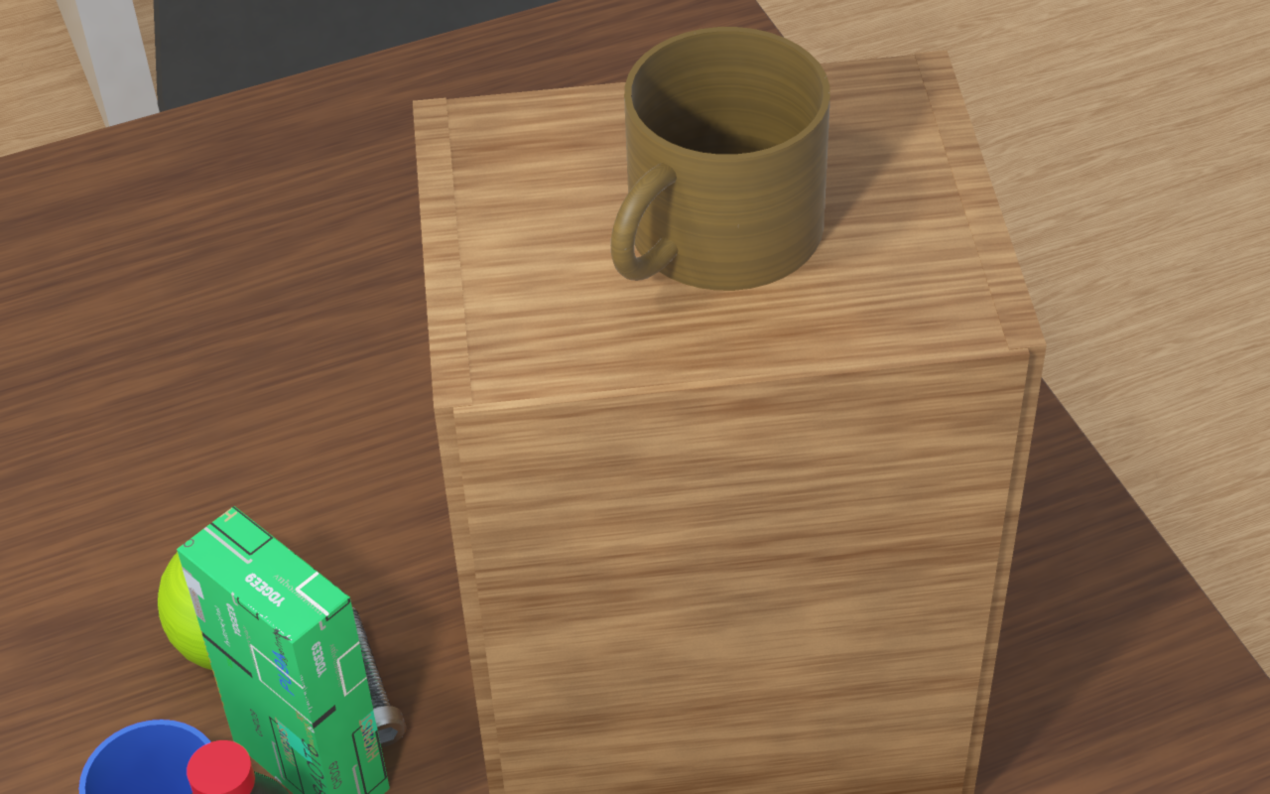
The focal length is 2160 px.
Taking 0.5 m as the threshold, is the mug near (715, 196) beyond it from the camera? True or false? True.
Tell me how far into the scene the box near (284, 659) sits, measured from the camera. Approximately 1.077 m.
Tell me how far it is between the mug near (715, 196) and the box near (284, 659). Approximately 0.345 m.
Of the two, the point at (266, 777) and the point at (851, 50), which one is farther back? The point at (851, 50).
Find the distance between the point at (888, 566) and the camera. Approximately 1.013 m.
